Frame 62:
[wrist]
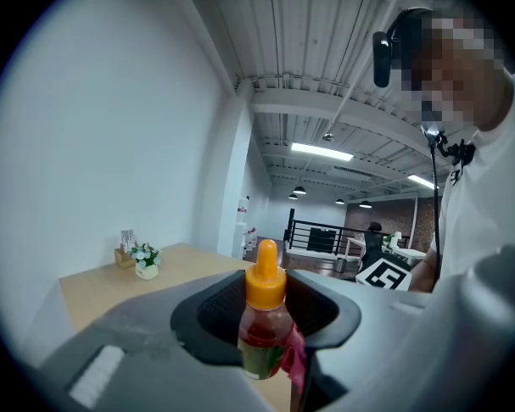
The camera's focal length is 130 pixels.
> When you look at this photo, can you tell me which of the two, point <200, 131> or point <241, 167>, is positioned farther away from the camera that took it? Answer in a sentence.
Checking point <200, 131> against point <241, 167>, the farther from the camera turns out to be point <241, 167>.
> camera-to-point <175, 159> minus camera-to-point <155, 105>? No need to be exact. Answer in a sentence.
Point <175, 159> is more remote from the camera than point <155, 105> by 31 cm.
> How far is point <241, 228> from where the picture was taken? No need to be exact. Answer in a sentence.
The camera is separated from point <241, 228> by 205 cm.
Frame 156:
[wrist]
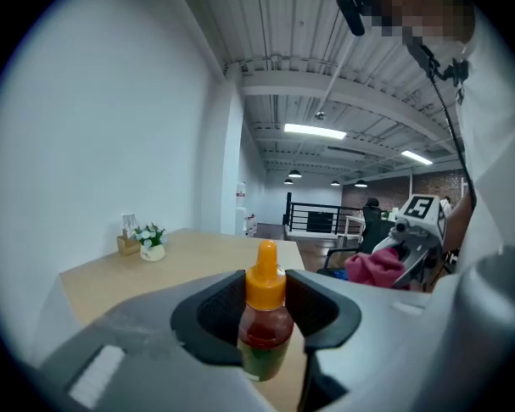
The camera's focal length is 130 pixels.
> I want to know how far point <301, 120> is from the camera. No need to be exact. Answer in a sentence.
In camera coordinates, point <301, 120> has a depth of 248 cm.
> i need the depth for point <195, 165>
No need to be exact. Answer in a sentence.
Point <195, 165> sits 116 cm from the camera.
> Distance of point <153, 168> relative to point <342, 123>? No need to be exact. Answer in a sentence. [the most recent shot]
From point <342, 123> to point <153, 168> it is 336 cm.
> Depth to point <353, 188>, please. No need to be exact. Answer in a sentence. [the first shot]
The distance between the camera and point <353, 188> comes out to 386 cm.
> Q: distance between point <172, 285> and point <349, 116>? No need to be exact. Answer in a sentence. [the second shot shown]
Point <172, 285> and point <349, 116> are 338 cm apart.
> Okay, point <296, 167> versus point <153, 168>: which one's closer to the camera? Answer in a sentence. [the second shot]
The nearer to the camera, of point <296, 167> and point <153, 168>, is point <153, 168>.
